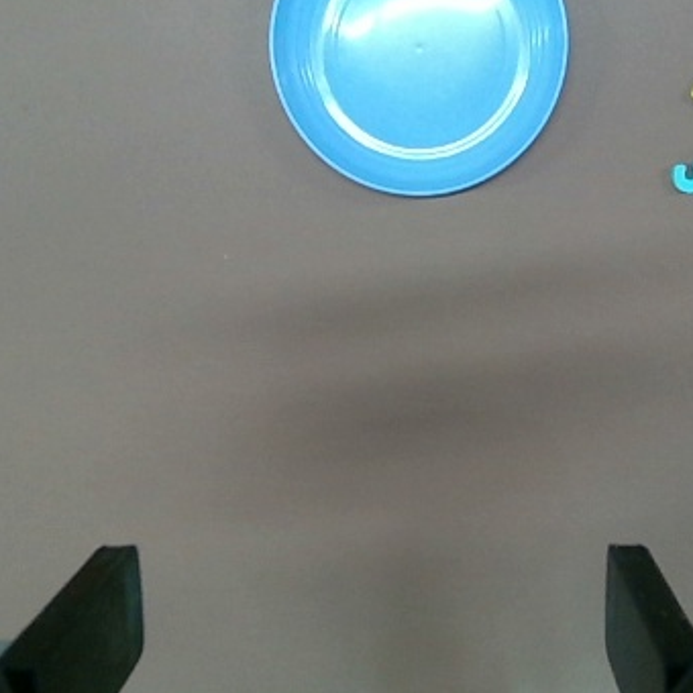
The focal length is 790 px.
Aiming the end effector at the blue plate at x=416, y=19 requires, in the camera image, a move up.
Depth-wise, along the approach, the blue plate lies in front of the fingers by 0.391 meters.
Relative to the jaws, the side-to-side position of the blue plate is 0.003 meters right.
